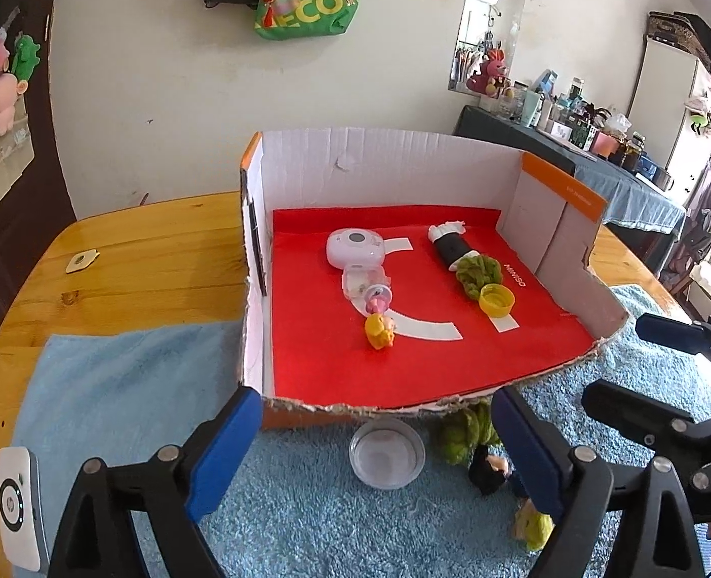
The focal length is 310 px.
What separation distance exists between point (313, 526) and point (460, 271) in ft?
0.730

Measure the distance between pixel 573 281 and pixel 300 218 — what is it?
271 mm

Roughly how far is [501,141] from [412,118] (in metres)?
0.407

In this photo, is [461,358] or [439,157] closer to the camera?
[461,358]

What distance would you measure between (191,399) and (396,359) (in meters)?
0.139

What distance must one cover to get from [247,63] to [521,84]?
1123 millimetres

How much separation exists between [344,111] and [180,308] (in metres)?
1.138

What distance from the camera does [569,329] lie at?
22.0cm

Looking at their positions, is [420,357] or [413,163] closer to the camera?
[420,357]

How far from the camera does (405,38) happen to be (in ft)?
3.007

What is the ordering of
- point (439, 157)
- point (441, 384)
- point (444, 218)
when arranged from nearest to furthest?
1. point (441, 384)
2. point (439, 157)
3. point (444, 218)

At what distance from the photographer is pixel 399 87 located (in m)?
1.070

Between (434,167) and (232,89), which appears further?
(232,89)

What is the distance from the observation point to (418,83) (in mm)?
1066

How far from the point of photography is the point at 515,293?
0.858 ft

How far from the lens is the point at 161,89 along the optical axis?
2.767 ft

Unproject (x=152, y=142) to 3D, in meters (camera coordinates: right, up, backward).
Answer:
(-0.841, 0.609, -0.974)

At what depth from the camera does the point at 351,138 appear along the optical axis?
263mm

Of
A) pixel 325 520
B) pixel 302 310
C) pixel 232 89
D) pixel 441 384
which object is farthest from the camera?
pixel 232 89

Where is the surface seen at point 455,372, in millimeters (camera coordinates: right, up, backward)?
(65, -55, -193)

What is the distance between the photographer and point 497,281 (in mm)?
252

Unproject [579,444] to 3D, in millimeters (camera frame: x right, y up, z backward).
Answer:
(155, -107, -154)

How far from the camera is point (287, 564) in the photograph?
10.6cm
